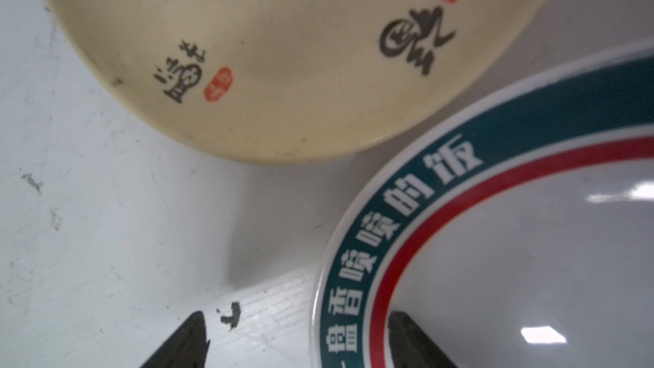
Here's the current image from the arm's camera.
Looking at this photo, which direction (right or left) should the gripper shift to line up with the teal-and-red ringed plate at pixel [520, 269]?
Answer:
right
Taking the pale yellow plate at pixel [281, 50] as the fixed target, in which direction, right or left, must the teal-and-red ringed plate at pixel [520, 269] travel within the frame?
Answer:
left
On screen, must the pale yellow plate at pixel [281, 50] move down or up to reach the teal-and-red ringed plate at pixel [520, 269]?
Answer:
down
